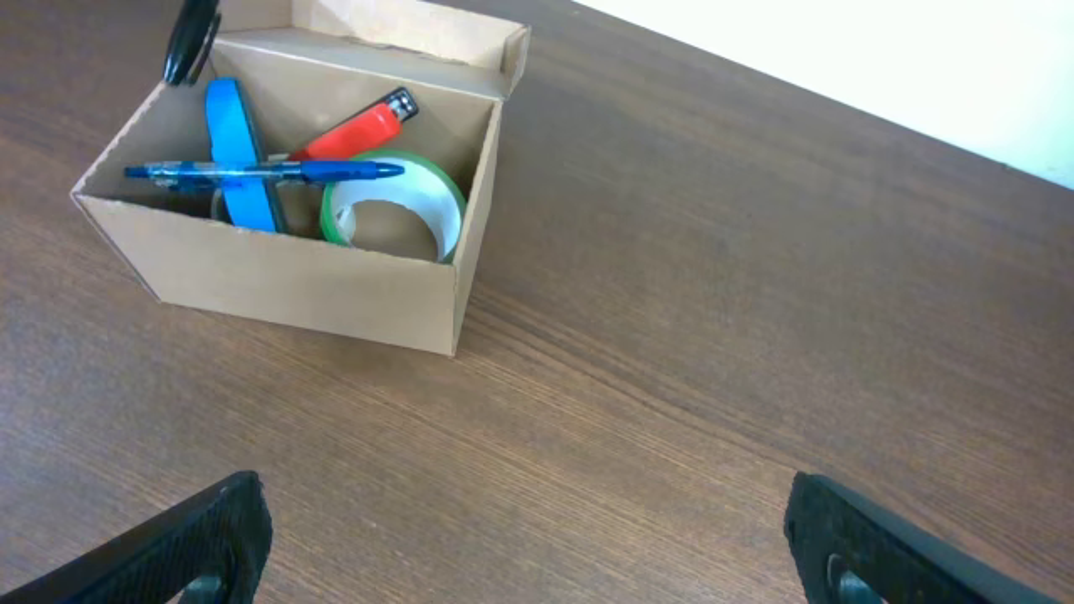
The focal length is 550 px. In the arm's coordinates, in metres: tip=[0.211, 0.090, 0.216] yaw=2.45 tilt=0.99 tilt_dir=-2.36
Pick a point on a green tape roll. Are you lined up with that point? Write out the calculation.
Green tape roll: pixel (423, 190)
Where the gripper would land, going straight down: (469, 591)
Offset right in the image ≈ -0.047 m
Offset up in the image ≈ 0.236 m
Image right, in the arm's axes = (cos(yaw), sin(yaw)) = (cos(2.45), sin(2.45)) = (-0.770, 0.638)
Image up, in the arm's axes = (-sin(yaw), cos(yaw)) = (-0.638, -0.770)
Move = offset right * image right + offset up * image up = -0.047 * (-0.770, 0.638) + 0.236 * (-0.638, -0.770) = (-0.114, -0.212) m
Goal = tip + move = (0.211, 0.090) + (-0.114, -0.212) = (0.097, -0.122) m
Length of the move = sqrt((-0.114)^2 + (-0.212)^2) = 0.241 m
Lined up (within 0.02 m)? 0.241 >= 0.02, so no
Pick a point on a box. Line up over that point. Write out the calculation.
Box: pixel (319, 52)
Where the gripper would land, going straight down: (469, 591)
Offset right in the image ≈ -0.122 m
Offset up in the image ≈ 0.306 m
Image right, in the arm's axes = (cos(yaw), sin(yaw)) = (cos(2.45), sin(2.45)) = (-0.770, 0.638)
Image up, in the arm's axes = (-sin(yaw), cos(yaw)) = (-0.638, -0.770)
Move = offset right * image right + offset up * image up = -0.122 * (-0.770, 0.638) + 0.306 * (-0.638, -0.770) = (-0.101, -0.313) m
Goal = tip + move = (0.211, 0.090) + (-0.101, -0.313) = (0.110, -0.223) m
Length of the move = sqrt((-0.101)^2 + (-0.313)^2) = 0.329 m
Lined up before the move (within 0.02 m)? 0.329 >= 0.02, so no
